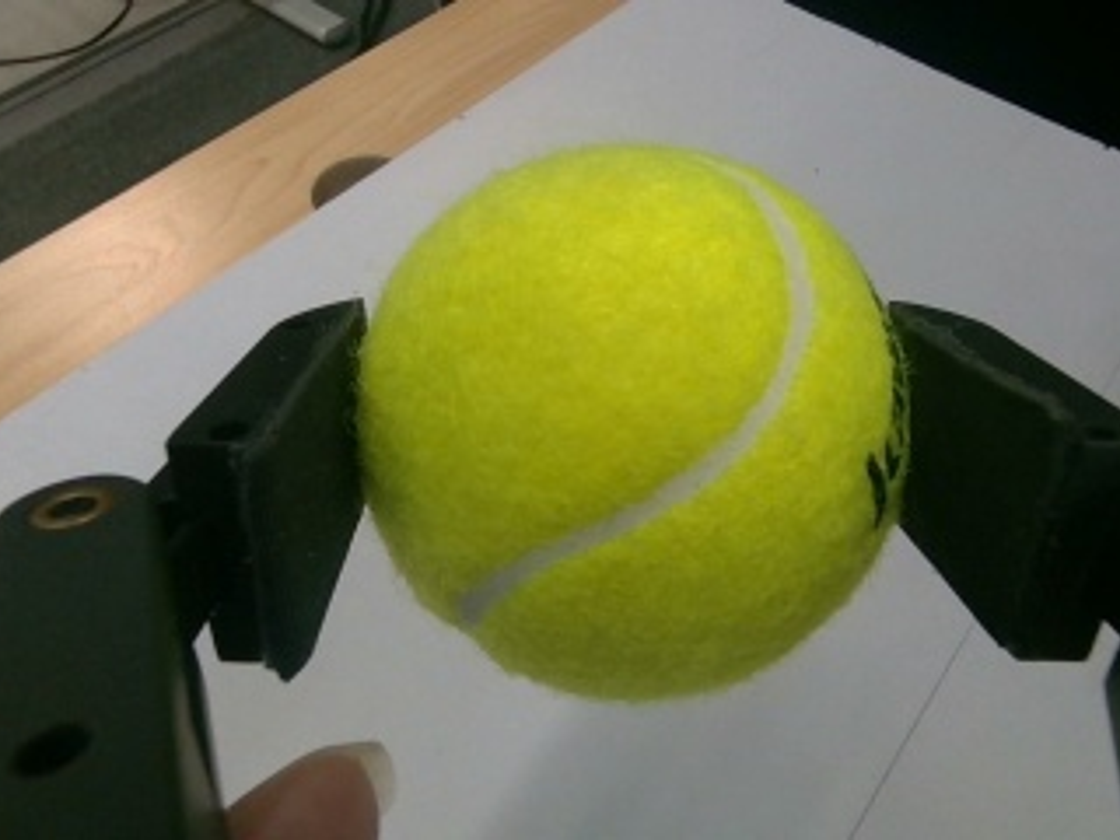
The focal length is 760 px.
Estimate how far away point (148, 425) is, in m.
0.27
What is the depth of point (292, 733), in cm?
21.7
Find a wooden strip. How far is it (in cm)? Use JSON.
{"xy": [96, 264], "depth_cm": 34.6}
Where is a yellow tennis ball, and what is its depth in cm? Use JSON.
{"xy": [631, 421], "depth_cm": 7.9}
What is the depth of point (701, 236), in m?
0.09
